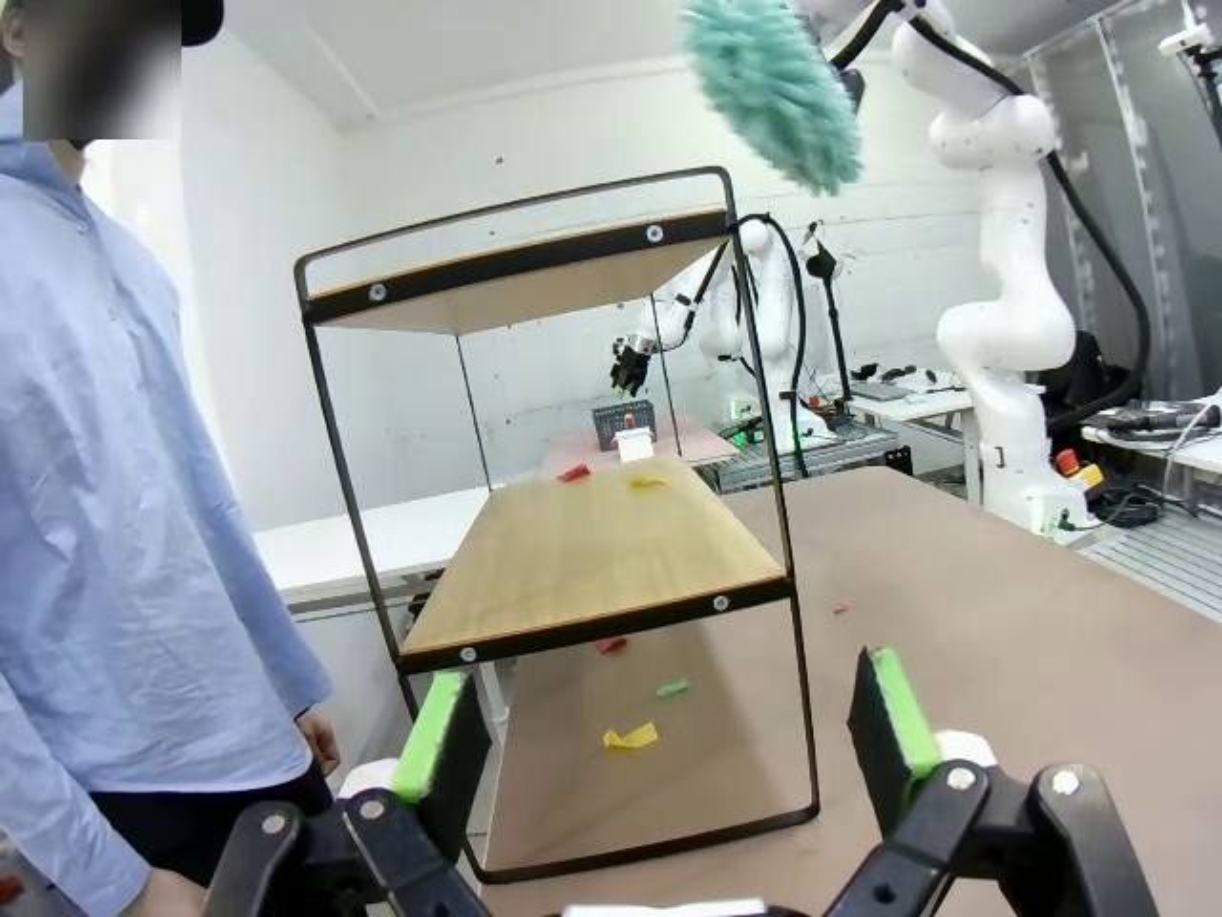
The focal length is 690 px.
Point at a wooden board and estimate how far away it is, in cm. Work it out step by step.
Location: (558, 554)
Edge pixels: (437, 585), (742, 524)
Apparent size = √((742 − 437)² + (585 − 524)²) = 311 px
True size ≈ 19.3 cm
Distance = focal length × true size / apparent size = 690 × 19.3 / 311 = 42.8 cm
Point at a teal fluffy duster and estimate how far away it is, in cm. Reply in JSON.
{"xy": [770, 81], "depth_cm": 32.3}
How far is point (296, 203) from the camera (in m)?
2.646
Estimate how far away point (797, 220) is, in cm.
369.1
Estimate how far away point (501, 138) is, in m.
3.493
